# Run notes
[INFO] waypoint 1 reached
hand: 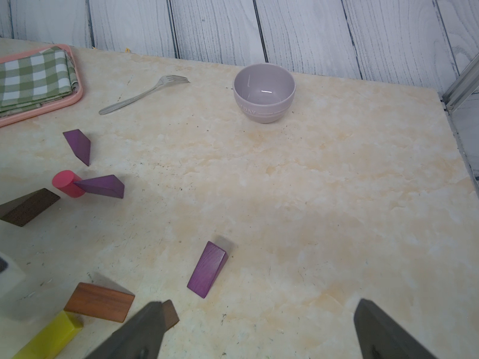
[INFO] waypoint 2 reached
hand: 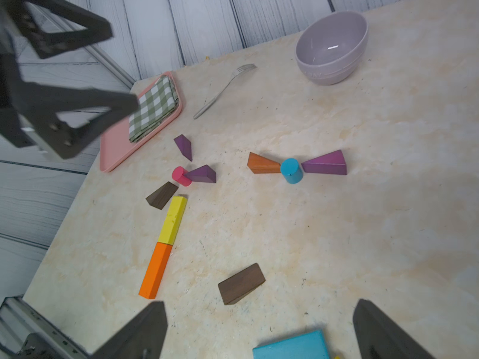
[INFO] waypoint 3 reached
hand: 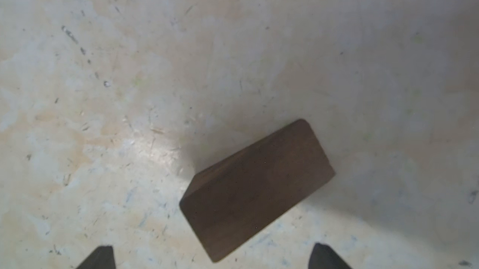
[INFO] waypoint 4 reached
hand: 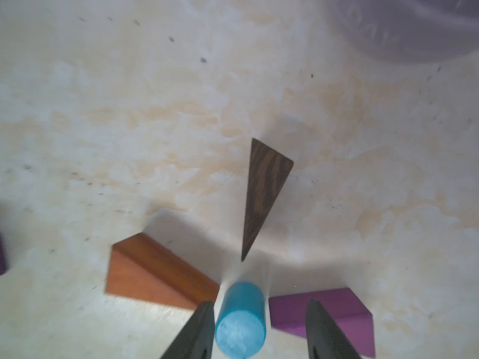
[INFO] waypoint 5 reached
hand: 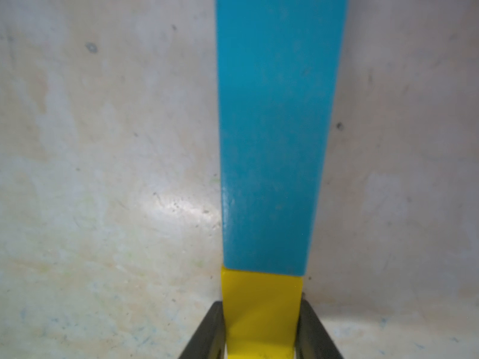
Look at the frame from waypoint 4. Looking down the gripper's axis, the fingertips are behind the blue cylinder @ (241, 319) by 0.5 centimeters.
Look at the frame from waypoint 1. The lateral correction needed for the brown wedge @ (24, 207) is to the left.
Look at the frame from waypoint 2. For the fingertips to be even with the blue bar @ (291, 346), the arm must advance 7.0 centimeters.
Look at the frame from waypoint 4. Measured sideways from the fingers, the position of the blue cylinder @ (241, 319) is 1.2 centimeters left.
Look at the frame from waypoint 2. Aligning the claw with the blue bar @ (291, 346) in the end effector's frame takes 3.3 centimeters right and 16.7 centimeters down.
